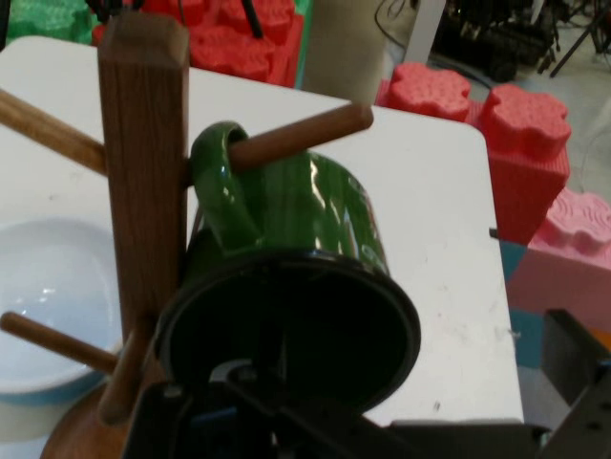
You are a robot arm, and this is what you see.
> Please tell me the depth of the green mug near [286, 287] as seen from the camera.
Its depth is about 0.255 m.
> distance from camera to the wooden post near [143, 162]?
The camera is 0.171 m from the wooden post near [143, 162].
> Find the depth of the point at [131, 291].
0.210 m or so.
